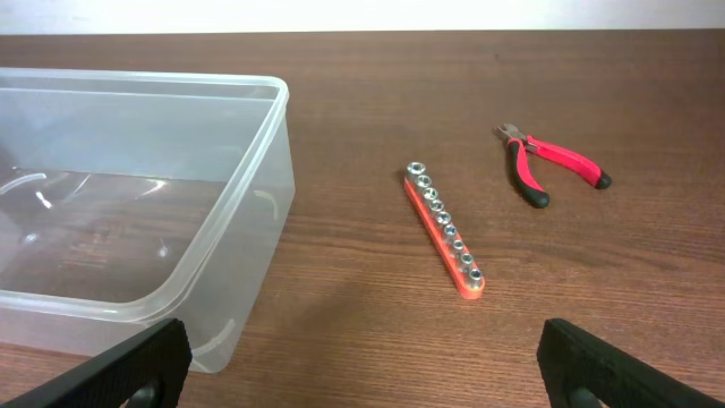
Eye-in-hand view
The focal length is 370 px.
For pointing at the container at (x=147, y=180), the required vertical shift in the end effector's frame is down.
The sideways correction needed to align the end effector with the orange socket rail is 7.4cm right.
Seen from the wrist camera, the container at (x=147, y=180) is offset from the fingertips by 20.3cm left.
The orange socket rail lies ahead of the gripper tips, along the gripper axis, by 12.5cm.
